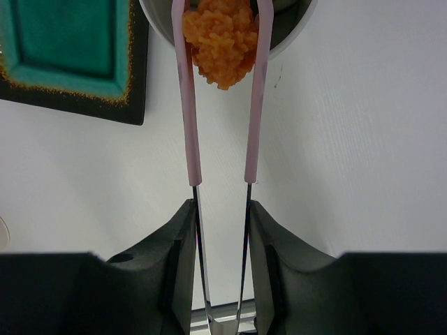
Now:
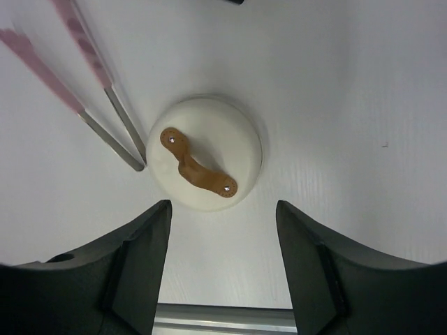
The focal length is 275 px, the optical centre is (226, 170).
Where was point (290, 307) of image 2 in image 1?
[240, 298]
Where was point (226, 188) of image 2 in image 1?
hidden
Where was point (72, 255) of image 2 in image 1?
on the gripper
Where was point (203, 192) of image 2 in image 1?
hidden
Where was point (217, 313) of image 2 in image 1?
[193, 315]
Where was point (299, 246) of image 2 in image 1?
on the gripper
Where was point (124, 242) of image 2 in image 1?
on the gripper
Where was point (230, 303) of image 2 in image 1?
[200, 305]
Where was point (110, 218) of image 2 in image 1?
hidden
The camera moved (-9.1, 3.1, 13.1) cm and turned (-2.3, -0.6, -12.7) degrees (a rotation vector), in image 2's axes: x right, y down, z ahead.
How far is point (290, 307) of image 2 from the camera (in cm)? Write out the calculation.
Match in image 1: (240, 298)
Lens distortion: small
Corrected for the turn = (240, 298) rotated by (2.3, 0.6, 12.7) degrees = (216, 285)
Parallax in x = 216 - 290 = -74 px
Pixels from centre = 216 - 226 = -10 px
Depth = (focal length · move right - pixels from centre · move ahead) / parallax = (275 · (-9.1) - (-10) · 13.1) / (-74) = (-2502.5 - (-131)) / (-74) = -2371.5 / (-74) = 32.0 cm
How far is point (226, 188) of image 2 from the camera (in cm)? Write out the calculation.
Match in image 1: hidden, so can't triangulate
Estimated depth ≈ 23.9 cm
